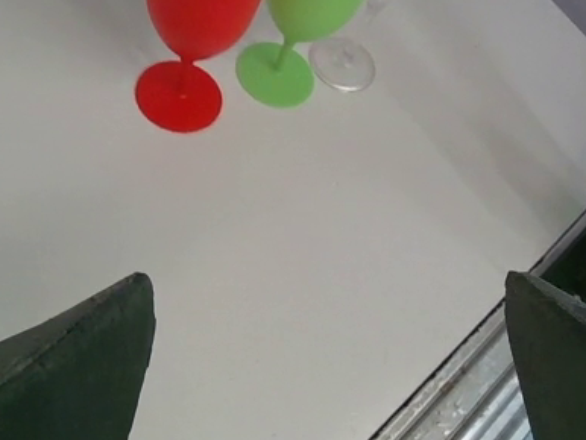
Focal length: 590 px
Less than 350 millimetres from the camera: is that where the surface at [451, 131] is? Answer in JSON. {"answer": false}
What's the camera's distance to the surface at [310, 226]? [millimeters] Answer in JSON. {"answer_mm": 508}
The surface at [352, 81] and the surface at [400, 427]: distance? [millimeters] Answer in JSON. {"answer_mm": 329}
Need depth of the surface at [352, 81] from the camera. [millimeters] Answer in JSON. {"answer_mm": 587}
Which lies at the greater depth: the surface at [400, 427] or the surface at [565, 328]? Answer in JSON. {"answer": "surface at [400, 427]"}
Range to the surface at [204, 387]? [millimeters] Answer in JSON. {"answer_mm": 431}
